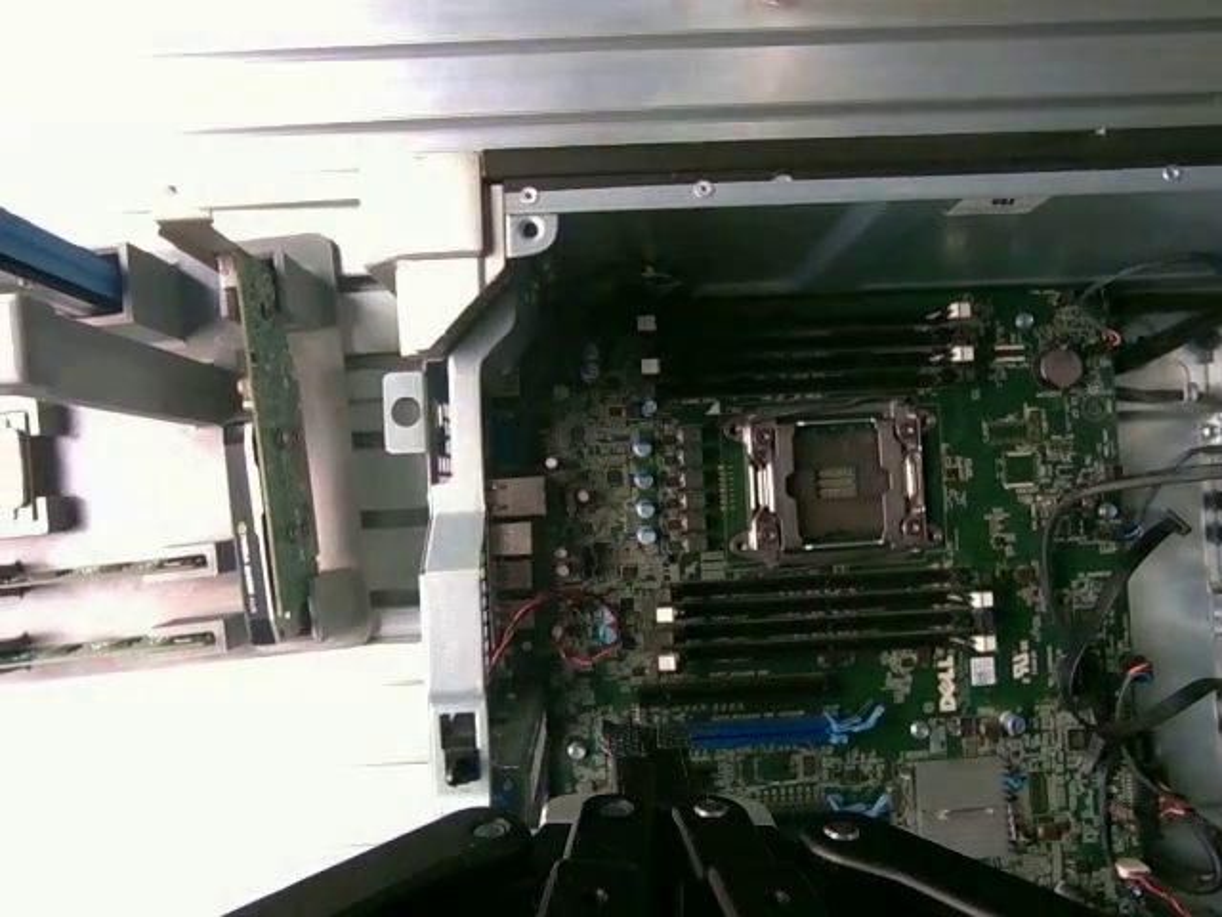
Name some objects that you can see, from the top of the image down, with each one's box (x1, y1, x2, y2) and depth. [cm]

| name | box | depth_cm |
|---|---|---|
| green RAM module | [221, 252, 319, 644] | 30.1 |
| green motherboard | [489, 288, 1117, 896] | 35.2 |
| black cable | [1113, 311, 1222, 374] | 37.3 |
| black cable | [1115, 386, 1222, 409] | 37.4 |
| black cable | [1039, 466, 1222, 634] | 32.3 |
| black cable | [1058, 514, 1191, 716] | 34.0 |
| black cable | [1098, 678, 1222, 741] | 34.1 |
| black cable | [1098, 755, 1119, 883] | 35.8 |

